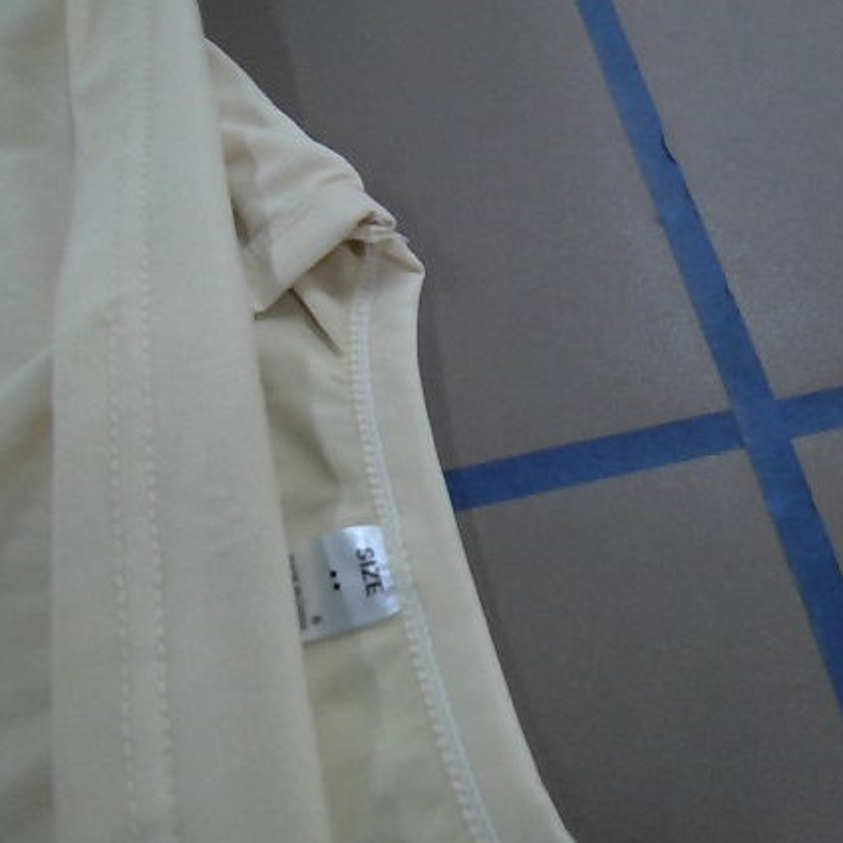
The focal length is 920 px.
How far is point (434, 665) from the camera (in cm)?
17.5
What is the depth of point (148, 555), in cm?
17.2
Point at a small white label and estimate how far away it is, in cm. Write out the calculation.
Pixel: (350, 579)
Edges: (332, 532), (352, 631)
Span in pixels = sqrt((352 - 332)^2 + (631 - 532)^2) = 101 px
Actual span ≈ 2.1 cm
Distance from the camera = focal length * actual span / span in pixels = 920 * 2.1 / 101 = 19.1 cm
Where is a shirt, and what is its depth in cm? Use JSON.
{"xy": [16, 486], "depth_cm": 19.4}
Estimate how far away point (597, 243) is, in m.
0.225
